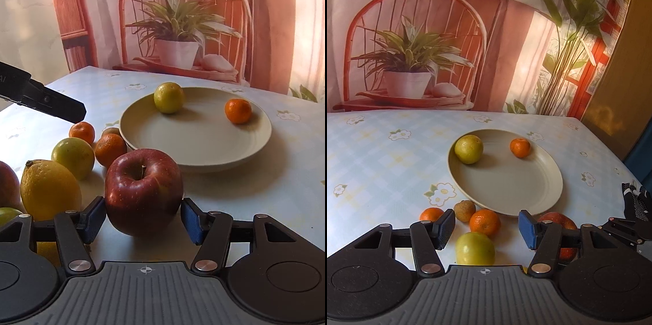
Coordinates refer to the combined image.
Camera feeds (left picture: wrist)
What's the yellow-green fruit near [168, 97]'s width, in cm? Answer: It measures about 4.5 centimetres.
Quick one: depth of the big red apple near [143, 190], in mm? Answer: It's roughly 116 millimetres from the lens.
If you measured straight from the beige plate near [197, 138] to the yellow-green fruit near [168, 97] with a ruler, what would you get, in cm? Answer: roughly 7.6 centimetres
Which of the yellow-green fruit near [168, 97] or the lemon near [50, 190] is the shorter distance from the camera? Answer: That would be the lemon.
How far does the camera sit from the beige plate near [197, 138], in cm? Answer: That's 26.6 centimetres.
